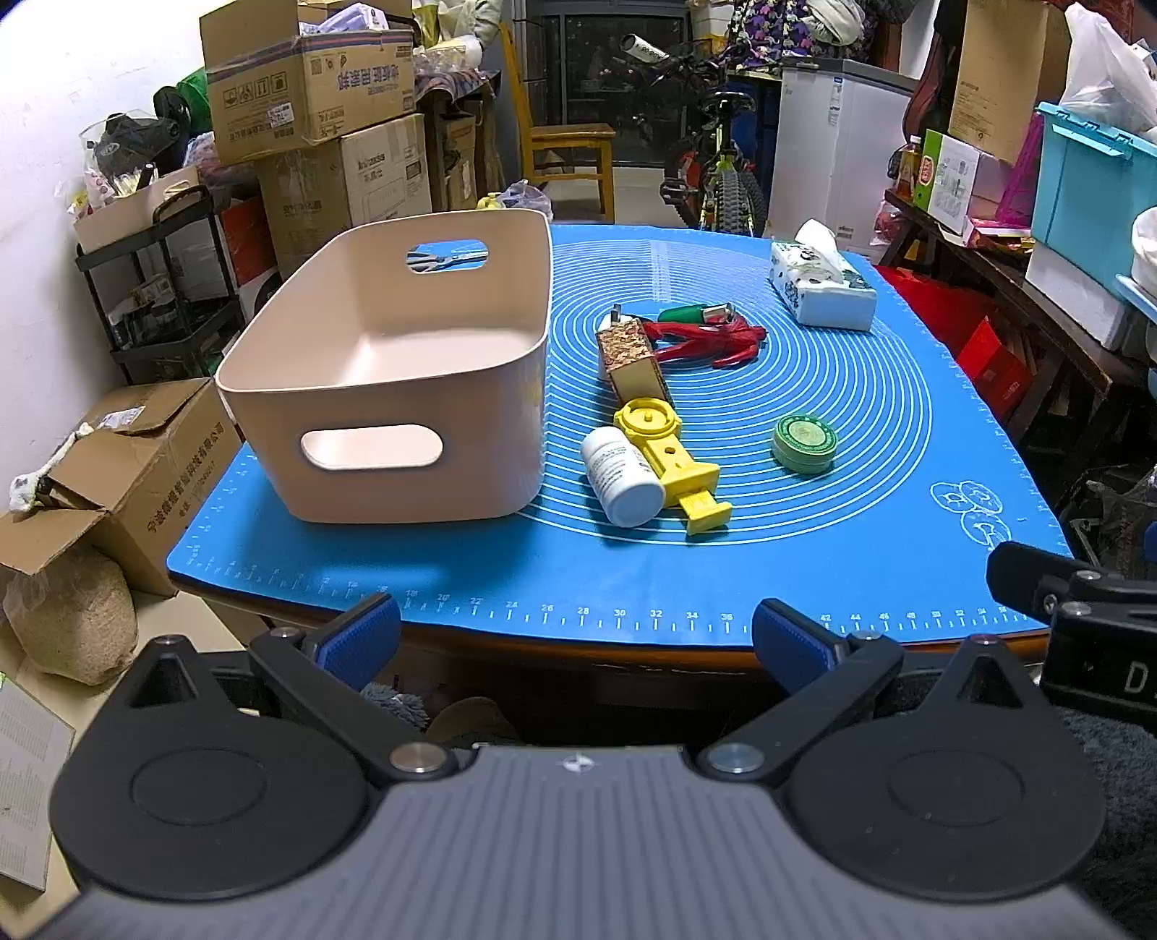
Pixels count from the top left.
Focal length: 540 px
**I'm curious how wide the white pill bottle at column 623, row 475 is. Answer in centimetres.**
3.6

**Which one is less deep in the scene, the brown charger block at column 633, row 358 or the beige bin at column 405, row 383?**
beige bin

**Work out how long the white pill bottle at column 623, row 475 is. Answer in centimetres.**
6.8

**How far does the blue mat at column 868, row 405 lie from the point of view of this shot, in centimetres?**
43.1

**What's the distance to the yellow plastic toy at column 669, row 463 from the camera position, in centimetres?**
34.6

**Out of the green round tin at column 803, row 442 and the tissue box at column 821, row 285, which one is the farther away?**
tissue box

